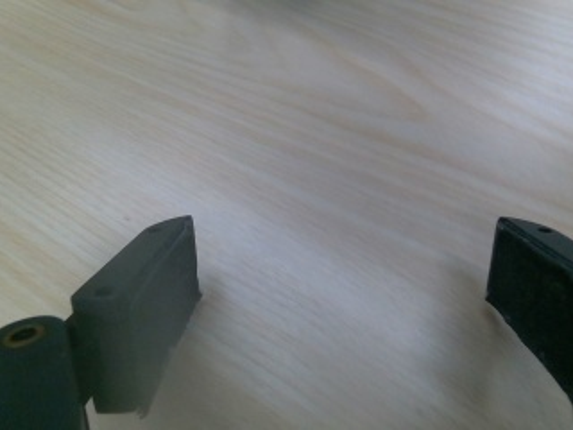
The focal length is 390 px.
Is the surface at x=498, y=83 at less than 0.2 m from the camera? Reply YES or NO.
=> YES.
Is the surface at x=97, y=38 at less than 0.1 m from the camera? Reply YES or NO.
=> NO.
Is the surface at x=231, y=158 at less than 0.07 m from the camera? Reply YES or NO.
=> NO.
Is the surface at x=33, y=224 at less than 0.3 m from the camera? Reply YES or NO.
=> YES.
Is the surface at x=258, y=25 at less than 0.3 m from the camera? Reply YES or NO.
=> YES.
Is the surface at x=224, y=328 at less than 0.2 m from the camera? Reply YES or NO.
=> YES.
